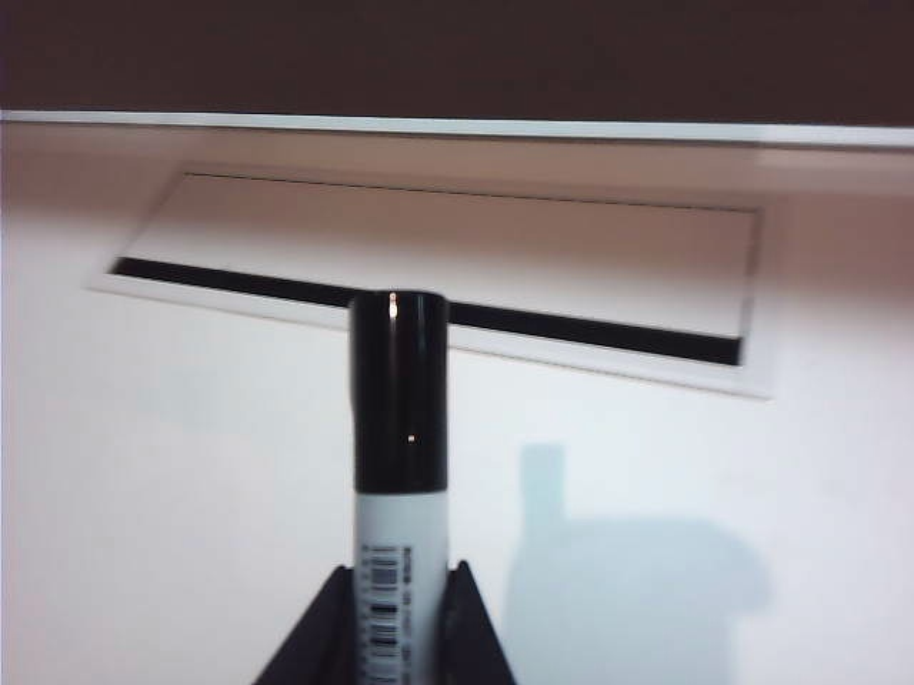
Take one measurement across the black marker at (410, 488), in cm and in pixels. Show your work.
Physical size: about 1.4 cm
Edge pixels: (356, 488), (447, 488)
Size in pixels = 447 - 356 = 91 px
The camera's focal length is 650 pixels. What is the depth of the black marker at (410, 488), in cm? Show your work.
Depth = focal length * physical size / size in pixels = 650 * 1.4 / 91 = 10.0 cm
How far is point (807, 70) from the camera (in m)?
0.284
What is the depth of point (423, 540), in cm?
9.7
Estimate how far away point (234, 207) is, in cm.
42.3
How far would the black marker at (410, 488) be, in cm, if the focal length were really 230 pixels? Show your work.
Depth = focal length * physical size / size in pixels = 230 * 1.4 / 91 = 3.5 cm
